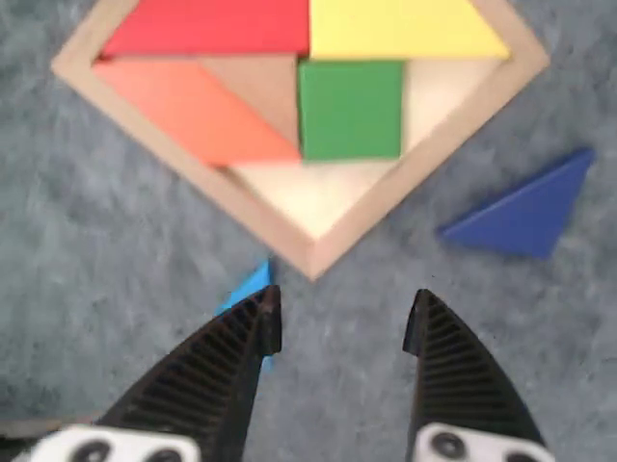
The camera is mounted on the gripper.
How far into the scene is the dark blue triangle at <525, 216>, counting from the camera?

Depth: 177 mm.

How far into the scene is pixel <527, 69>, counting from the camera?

Depth: 159 mm.

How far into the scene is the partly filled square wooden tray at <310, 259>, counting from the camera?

Depth: 182 mm.

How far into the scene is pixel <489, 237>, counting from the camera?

Depth: 180 mm.

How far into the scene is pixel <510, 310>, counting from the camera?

Depth: 203 mm.

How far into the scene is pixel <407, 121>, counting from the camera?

Depth: 169 mm.

